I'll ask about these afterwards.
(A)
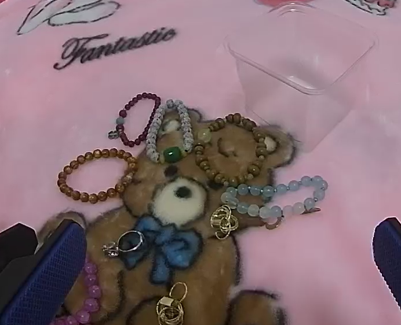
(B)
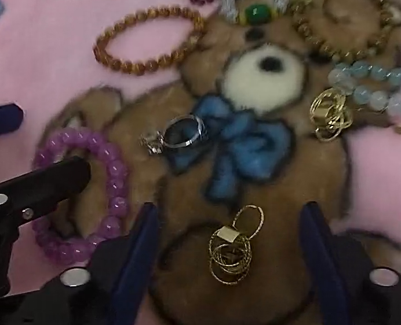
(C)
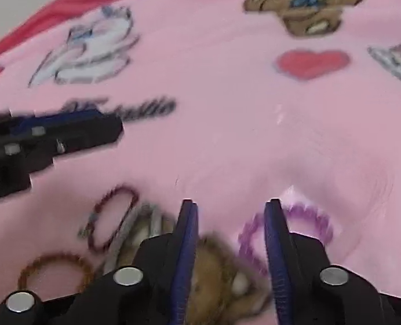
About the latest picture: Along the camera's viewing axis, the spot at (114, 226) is 29 cm out.
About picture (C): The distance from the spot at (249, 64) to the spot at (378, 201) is 23 cm.
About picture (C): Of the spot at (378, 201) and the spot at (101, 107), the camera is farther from the spot at (101, 107).
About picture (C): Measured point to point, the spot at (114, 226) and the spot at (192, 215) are 19 cm apart.
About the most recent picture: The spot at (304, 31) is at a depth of 43 cm.
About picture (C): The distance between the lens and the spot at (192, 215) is 11 cm.
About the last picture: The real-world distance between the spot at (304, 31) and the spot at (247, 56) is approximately 9 cm.
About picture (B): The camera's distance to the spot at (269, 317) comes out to 12 cm.
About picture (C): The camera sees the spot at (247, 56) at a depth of 41 cm.
